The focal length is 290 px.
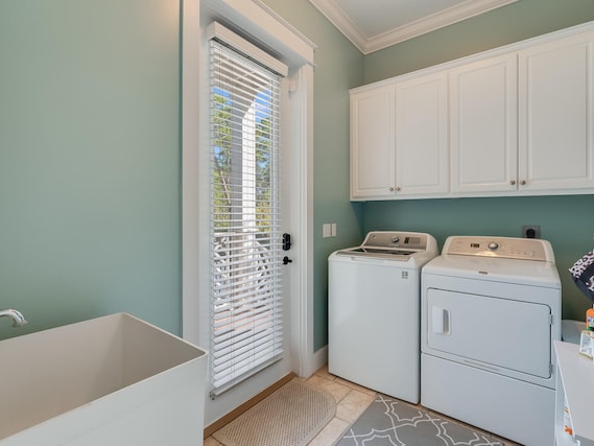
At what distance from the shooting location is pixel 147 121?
4.32 feet

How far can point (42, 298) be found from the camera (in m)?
1.04

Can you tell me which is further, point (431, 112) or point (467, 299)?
point (431, 112)

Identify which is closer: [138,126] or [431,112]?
[138,126]

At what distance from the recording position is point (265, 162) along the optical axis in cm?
201

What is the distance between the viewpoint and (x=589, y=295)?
2.90 feet

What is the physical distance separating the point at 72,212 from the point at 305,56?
177 cm

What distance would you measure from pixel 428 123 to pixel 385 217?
915 millimetres

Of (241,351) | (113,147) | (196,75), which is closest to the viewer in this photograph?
(113,147)

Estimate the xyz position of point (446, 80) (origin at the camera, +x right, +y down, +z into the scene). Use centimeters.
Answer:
(111, -106, 218)

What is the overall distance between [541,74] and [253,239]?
2.12 m

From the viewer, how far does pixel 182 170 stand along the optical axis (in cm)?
143

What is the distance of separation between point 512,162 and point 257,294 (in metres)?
1.92

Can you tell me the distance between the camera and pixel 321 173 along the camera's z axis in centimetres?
234

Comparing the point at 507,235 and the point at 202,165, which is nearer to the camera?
the point at 202,165

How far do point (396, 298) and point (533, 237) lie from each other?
116 centimetres

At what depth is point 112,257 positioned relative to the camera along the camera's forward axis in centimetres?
121

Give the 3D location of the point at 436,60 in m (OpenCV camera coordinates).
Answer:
(1.20, -1.40, 2.52)

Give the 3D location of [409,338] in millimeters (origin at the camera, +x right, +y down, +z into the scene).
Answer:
(732, 753, 1903)

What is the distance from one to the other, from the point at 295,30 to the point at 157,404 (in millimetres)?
2211

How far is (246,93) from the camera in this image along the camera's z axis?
5.97 ft

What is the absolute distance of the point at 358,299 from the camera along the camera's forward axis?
6.90ft

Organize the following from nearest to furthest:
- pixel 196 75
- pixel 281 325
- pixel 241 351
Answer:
pixel 196 75 → pixel 241 351 → pixel 281 325
